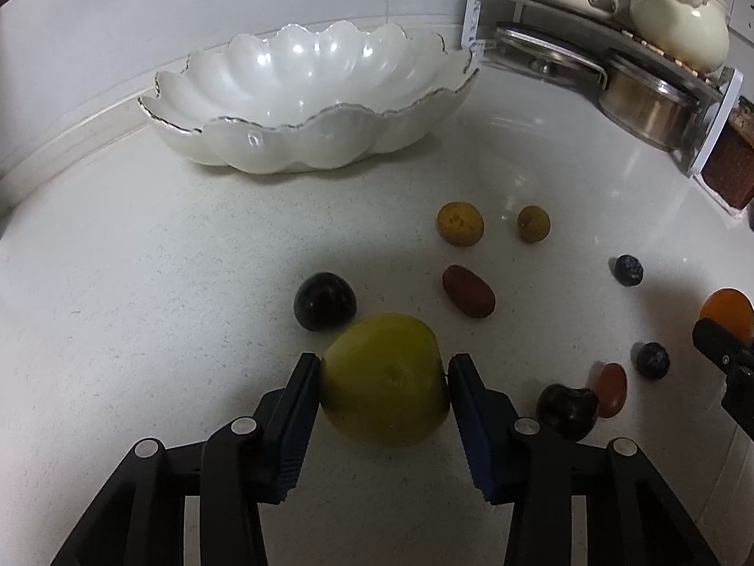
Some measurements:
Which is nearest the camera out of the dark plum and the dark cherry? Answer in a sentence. Of the two, the dark plum and the dark cherry, the one nearest the camera is the dark cherry.
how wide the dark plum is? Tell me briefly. The width of the dark plum is 2.9 cm.
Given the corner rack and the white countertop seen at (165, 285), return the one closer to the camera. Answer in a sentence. Of the corner rack and the white countertop, the one in front from the camera's view is the white countertop.
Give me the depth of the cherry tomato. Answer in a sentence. Seen from the camera, the cherry tomato lies at a depth of 13.2 cm.
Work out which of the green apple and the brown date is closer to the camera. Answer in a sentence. Out of the green apple and the brown date, closest to the camera is the green apple.
